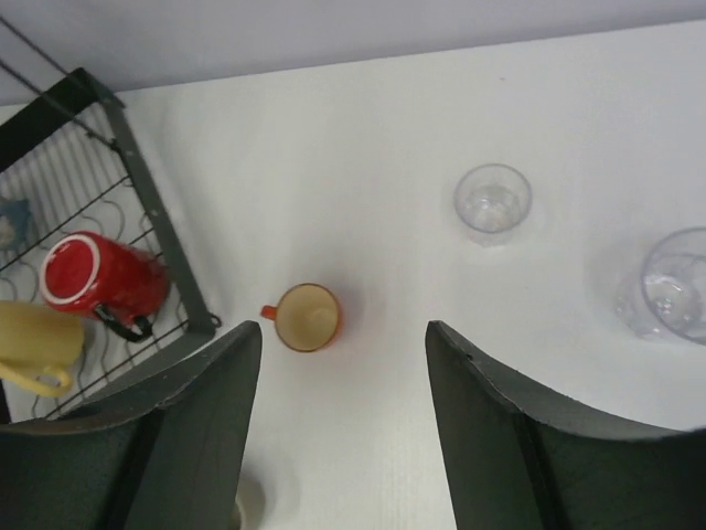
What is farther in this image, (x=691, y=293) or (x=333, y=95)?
(x=333, y=95)

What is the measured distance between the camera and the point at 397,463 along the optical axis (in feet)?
1.310

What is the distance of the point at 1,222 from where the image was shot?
0.516 metres

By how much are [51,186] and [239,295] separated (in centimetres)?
33.6

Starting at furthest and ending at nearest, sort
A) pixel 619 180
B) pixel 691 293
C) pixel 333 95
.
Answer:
pixel 333 95 > pixel 619 180 > pixel 691 293

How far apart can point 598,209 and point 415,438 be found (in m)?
0.278

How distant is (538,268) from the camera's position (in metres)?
0.410

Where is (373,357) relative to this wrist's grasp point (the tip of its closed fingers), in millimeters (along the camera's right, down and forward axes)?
(24, 68, 281)

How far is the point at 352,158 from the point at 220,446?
1.400 feet

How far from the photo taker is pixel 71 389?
1.631 ft

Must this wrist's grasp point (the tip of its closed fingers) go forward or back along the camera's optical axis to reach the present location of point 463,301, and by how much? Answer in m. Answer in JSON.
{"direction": "forward", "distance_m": 0.272}

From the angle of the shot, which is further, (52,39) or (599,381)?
(52,39)

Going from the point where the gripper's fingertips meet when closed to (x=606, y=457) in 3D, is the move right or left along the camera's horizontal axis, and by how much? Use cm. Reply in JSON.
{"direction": "right", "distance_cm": 3.2}

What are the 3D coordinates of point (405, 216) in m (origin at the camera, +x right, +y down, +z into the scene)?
(0.055, -0.055, 0.458)

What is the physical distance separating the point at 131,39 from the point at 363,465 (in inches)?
22.01

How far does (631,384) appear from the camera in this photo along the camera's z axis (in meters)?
0.366

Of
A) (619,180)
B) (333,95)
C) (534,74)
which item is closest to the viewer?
(619,180)

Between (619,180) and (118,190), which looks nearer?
(619,180)

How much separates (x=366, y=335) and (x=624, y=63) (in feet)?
1.258

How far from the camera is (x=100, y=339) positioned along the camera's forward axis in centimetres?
49.8

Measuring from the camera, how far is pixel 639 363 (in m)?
0.368

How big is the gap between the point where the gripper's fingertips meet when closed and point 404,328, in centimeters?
28.8

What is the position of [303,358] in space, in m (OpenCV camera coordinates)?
(-0.051, 0.093, 0.448)

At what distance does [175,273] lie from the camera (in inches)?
17.55

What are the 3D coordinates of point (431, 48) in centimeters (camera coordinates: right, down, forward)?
(9.3, -25.9, 50.4)

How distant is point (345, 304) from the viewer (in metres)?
0.452

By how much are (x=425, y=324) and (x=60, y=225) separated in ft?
1.593
